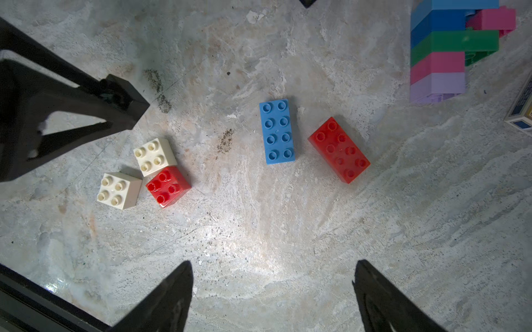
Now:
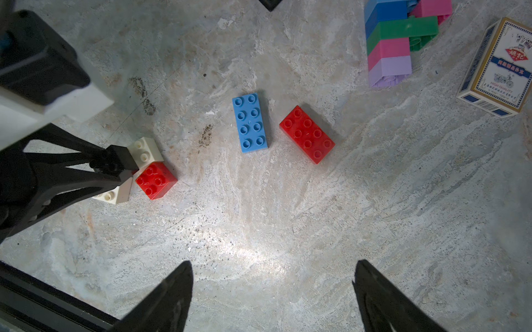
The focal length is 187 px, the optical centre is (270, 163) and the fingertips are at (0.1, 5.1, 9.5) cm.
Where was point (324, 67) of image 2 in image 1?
[362, 76]
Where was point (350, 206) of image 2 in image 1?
[379, 231]
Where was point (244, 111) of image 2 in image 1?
[272, 119]
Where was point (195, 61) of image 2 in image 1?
[219, 57]
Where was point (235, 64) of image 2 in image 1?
[262, 64]
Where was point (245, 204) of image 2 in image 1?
[264, 219]
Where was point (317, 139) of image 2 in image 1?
[351, 157]
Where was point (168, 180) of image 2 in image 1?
[182, 187]
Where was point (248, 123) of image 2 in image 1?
[276, 132]
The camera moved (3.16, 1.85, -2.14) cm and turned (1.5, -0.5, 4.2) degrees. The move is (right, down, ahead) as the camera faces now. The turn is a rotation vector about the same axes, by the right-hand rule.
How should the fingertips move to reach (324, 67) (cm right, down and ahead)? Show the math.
In image 1: (362, 76)
Lens distortion: small
Without the rotation = (362, 76) rotated by (-1.5, 0.5, -4.2) degrees = (356, 75)
Parallax in x = 356 - 324 = 32 px
Pixels from centre = 356 - 270 = 86 px
Depth = (focal length × move right - pixels from centre × move ahead) / parallax = (187 × 3.16 - 86 × (-2.14)) / 32 = (590.92 - (-184.04)) / 32 = 774.96 / 32 = 24.2 cm
Right of the camera ≈ 7.0 cm
Down from the camera ≈ -11.6 cm
Offset = (right, down, depth) - fingertips = (7.0, -11.6, 24.2) - (0.1, 5.1, 9.5) = (6.9, -16.7, 14.7) cm
Between the fingers? no
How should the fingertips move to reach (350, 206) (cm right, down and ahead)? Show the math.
In image 1: (379, 231)
Lens distortion: small
Without the rotation = (379, 231) rotated by (-1.5, 0.5, -4.2) degrees = (387, 229)
Parallax in x = 387 - 350 = 37 px
Pixels from centre = 387 - 270 = 117 px
Depth = (focal length × move right - pixels from centre × move ahead) / parallax = (187 × 3.16 - 117 × (-2.14)) / 37 = (590.92 - (-250.38)) / 37 = 841.3 / 37 = 22.7 cm
Right of the camera ≈ 9.7 cm
Down from the camera ≈ 4.9 cm
Offset = (right, down, depth) - fingertips = (9.7, 4.9, 22.7) - (0.1, 5.1, 9.5) = (9.6, -0.2, 13.2) cm
Between the fingers? no
